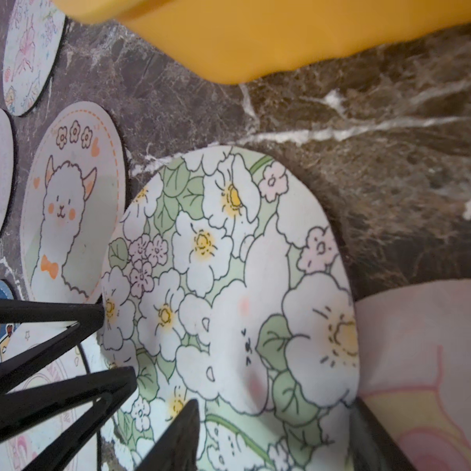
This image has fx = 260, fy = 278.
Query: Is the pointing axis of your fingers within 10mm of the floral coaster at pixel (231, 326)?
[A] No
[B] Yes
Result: A
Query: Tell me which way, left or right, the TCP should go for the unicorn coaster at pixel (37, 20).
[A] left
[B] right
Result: A
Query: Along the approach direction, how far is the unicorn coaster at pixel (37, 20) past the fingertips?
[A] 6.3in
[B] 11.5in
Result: B
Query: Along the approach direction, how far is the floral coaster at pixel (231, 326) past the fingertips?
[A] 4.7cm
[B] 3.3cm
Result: B
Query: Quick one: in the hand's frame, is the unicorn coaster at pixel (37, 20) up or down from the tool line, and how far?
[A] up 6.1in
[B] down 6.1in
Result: A
